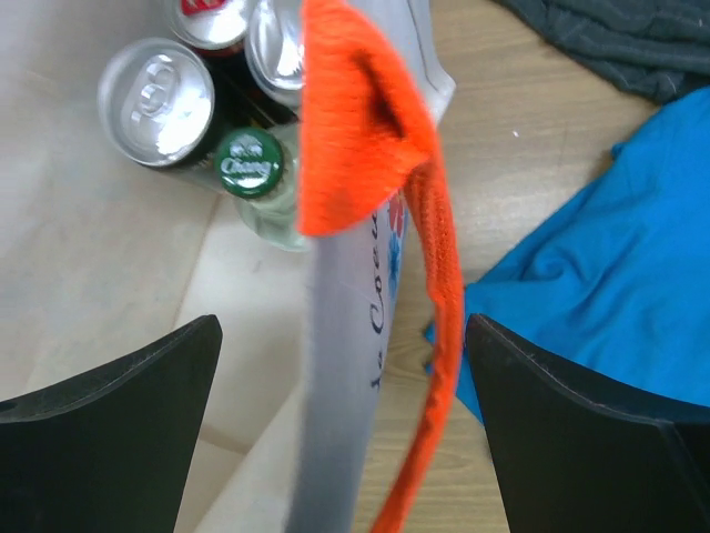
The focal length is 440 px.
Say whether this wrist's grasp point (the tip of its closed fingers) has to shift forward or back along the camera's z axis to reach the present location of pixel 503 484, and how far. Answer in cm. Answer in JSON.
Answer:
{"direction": "back", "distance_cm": 3.5}

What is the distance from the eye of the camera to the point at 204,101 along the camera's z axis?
0.19m

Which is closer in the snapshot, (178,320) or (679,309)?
(679,309)

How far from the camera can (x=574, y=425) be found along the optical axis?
7.6 centimetres

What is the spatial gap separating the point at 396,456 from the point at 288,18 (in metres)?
0.29

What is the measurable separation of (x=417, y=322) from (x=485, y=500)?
0.456ft

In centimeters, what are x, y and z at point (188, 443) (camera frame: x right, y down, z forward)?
(-4.8, 4.9, 12.2)

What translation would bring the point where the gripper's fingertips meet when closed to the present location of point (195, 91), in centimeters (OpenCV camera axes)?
(-6.4, -9.6, 3.8)

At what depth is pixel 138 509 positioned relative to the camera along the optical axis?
0.312 feet

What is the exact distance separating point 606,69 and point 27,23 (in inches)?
12.86

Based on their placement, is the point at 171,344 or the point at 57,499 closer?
the point at 57,499

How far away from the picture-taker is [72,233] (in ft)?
0.78

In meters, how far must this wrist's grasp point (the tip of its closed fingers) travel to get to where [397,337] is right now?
0.18

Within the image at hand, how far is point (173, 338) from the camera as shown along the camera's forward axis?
122 millimetres

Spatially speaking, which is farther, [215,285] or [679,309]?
[215,285]

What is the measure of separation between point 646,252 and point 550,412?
0.773 ft

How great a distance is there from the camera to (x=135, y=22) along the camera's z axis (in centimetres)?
21.4

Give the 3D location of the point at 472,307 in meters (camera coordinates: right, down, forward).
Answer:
(0.076, 0.025, 0.289)

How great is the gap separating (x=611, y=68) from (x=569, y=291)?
15.5 centimetres

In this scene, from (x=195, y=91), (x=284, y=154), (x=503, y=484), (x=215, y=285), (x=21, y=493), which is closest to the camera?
(x=21, y=493)

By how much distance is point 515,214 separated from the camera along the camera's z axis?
310mm

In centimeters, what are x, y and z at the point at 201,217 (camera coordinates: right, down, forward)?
(-11.9, -3.9, 33.1)

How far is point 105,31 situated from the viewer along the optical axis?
0.20 metres

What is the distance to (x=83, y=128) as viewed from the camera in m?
0.22

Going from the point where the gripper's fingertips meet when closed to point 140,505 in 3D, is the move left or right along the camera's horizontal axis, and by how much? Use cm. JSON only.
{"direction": "left", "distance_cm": 4.3}

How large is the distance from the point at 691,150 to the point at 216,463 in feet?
1.24

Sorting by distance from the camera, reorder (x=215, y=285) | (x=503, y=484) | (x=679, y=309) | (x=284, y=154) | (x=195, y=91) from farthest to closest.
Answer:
(x=215, y=285)
(x=679, y=309)
(x=195, y=91)
(x=284, y=154)
(x=503, y=484)
